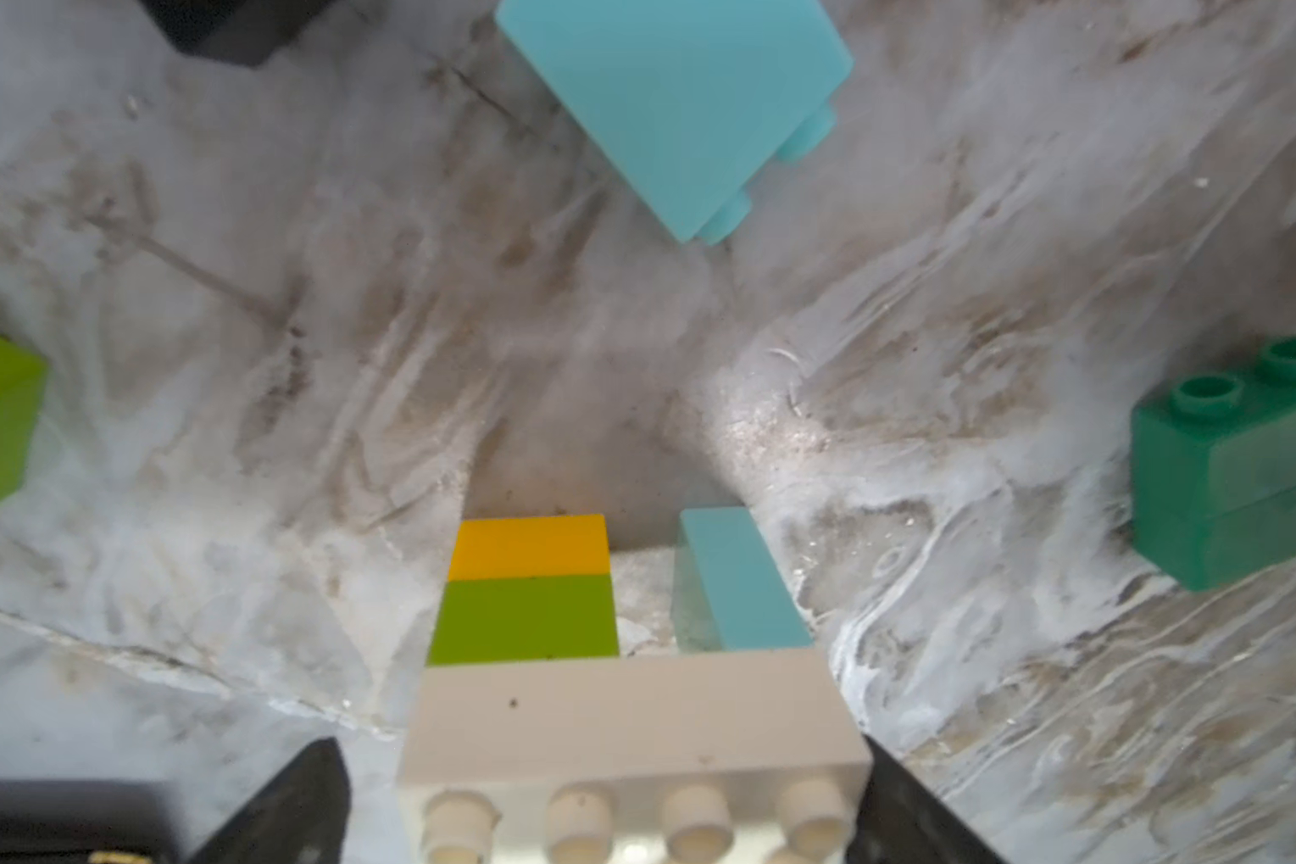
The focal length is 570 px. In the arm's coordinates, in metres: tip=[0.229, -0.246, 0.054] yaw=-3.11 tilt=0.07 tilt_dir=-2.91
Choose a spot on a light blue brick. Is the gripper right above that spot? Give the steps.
Light blue brick: at (737, 584)
Going straight down, the gripper lands at: (591, 765)
Gap right in the picture ~ 0.029 m
Gap up in the picture ~ 0.017 m
Picture right, in the arm's axes = (cos(yaw), sin(yaw)) = (cos(-3.11), sin(-3.11)) = (-1.000, -0.032)
Picture up, in the arm's axes = (-sin(yaw), cos(yaw)) = (0.032, -1.000)
Move = gap right * picture right + gap up * picture up = 0.029 * (-1.000, -0.032) + 0.017 * (0.032, -1.000) = (-0.028, -0.018) m
New position = tip + move = (0.229, -0.246) + (-0.028, -0.018) = (0.201, -0.264) m
Length of the move = sqrt((-0.028)**2 + (-0.018)**2) = 0.033 m
Lined up (within 0.02 m)? 0.033 >= 0.02, so no
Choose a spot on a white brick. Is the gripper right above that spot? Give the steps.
White brick: at (632, 724)
Going straight down, the gripper lands at: (591, 765)
Gap right in the picture ~ 0.006 m
Gap up in the picture ~ 0.018 m
Picture right, in the arm's axes = (cos(yaw), sin(yaw)) = (cos(-3.11), sin(-3.11)) = (-1.000, -0.032)
Picture up, in the arm's axes = (-sin(yaw), cos(yaw)) = (0.032, -1.000)
Move = gap right * picture right + gap up * picture up = 0.006 * (-1.000, -0.032) + 0.018 * (0.032, -1.000) = (-0.005, -0.018) m
New position = tip + move = (0.229, -0.246) + (-0.005, -0.018) = (0.224, -0.264) m
Length of the move = sqrt((-0.005)**2 + (-0.018)**2) = 0.019 m
Lined up (within 0.02 m)? 0.019 < 0.02, so yes
